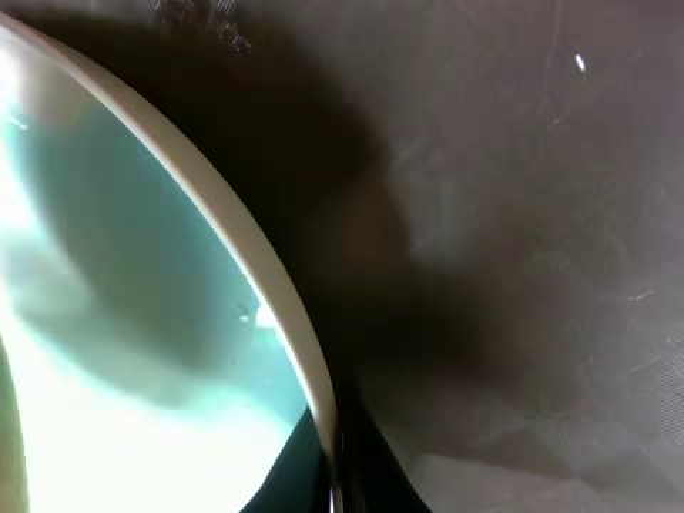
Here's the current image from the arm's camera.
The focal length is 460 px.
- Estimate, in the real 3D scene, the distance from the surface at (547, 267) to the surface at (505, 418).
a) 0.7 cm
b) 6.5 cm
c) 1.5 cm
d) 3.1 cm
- d) 3.1 cm
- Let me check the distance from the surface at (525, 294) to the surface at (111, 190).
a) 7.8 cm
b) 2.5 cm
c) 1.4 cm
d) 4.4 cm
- a) 7.8 cm
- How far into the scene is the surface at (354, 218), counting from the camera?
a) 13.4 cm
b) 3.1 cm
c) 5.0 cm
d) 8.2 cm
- d) 8.2 cm
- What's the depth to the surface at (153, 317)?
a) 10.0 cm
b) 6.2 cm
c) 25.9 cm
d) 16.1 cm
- a) 10.0 cm
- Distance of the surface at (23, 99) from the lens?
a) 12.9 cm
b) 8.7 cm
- b) 8.7 cm
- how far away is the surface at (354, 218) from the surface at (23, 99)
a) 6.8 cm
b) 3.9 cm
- a) 6.8 cm
